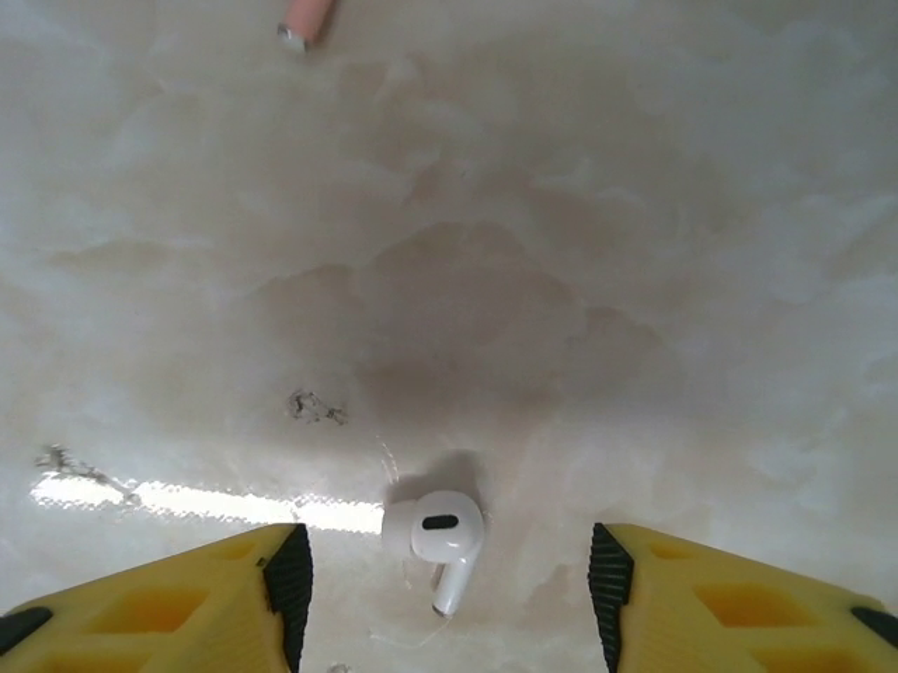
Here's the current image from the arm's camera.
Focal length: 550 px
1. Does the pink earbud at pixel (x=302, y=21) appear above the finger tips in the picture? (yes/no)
Yes.
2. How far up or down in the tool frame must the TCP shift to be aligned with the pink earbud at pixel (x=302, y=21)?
Up 8.2cm.
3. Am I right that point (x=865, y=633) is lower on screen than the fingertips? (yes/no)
Yes.
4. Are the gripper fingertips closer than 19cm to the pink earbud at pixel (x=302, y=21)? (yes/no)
Yes.
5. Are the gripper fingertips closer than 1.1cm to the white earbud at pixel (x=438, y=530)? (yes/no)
No.
